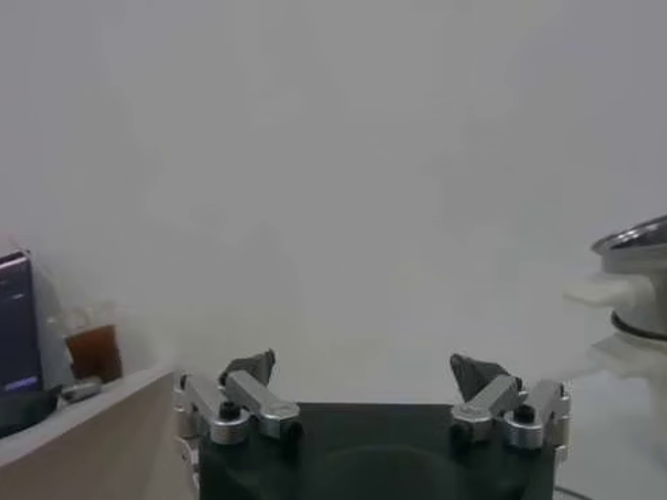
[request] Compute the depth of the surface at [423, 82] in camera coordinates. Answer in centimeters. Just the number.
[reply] 71.6
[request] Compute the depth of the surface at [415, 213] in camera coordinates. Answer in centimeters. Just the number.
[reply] 72.3
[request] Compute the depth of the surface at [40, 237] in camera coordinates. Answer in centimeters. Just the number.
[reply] 80.7
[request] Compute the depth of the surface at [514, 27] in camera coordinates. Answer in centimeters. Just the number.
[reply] 69.7
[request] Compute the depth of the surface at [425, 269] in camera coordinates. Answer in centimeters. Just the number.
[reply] 72.2
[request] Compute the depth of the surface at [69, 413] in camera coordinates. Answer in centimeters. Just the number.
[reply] 55.6
